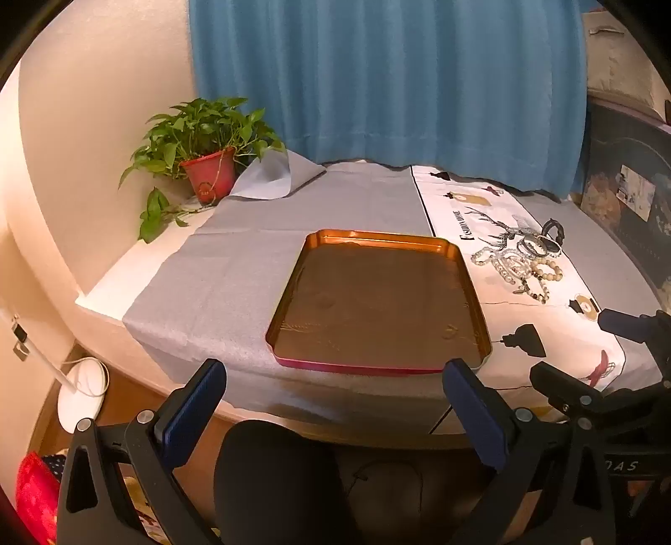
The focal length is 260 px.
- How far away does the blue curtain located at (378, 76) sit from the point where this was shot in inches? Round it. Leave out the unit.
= 22
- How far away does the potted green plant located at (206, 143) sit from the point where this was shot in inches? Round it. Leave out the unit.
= 21
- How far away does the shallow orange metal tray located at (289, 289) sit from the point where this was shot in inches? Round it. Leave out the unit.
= 14
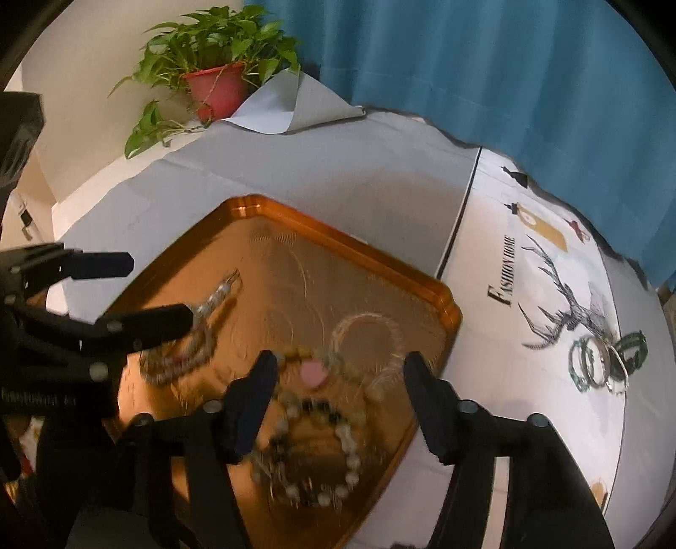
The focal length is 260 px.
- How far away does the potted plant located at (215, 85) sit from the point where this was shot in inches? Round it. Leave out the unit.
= 14
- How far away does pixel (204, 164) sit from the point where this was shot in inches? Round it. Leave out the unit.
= 13
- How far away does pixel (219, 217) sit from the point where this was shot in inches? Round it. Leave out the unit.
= 10
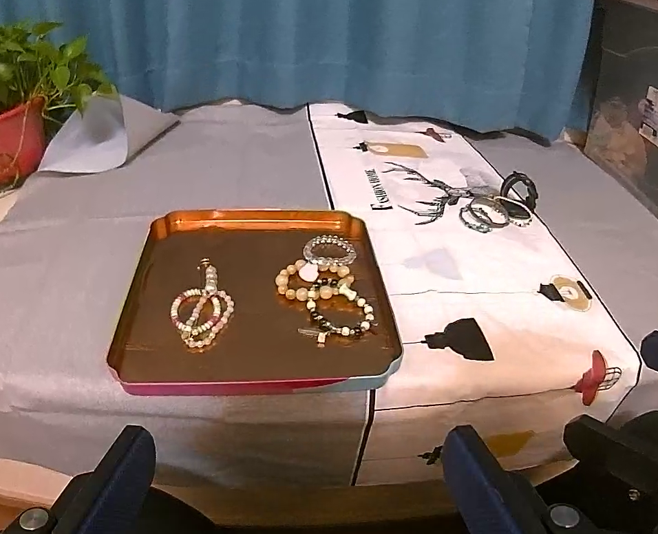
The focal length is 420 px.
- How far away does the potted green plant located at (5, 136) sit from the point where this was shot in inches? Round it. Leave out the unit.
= 21
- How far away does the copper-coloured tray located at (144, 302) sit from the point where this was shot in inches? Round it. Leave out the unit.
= 16
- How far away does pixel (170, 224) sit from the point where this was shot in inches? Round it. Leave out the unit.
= 20
